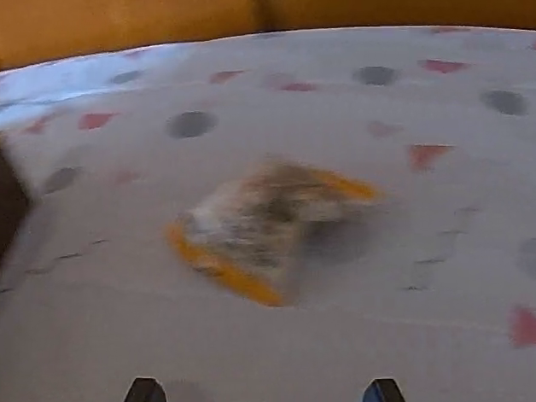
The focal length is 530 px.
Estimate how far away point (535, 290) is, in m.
0.214
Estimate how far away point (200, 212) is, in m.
0.245
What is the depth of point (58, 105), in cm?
43.5
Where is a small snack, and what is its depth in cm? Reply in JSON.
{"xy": [246, 230], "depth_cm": 23.2}
